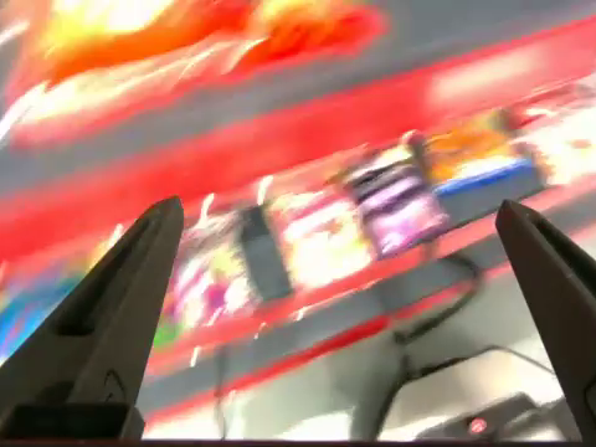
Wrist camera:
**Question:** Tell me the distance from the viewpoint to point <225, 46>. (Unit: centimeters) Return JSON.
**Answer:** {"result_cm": 20.6}

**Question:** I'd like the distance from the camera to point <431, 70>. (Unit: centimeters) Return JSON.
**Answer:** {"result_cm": 21.6}

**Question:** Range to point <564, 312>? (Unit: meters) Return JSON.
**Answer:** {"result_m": 0.094}

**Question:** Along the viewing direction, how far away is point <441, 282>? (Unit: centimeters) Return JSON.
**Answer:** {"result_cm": 99.1}

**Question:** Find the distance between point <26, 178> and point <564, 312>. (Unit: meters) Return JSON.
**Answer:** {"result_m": 0.214}

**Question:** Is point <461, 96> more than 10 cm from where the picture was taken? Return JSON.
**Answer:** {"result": true}

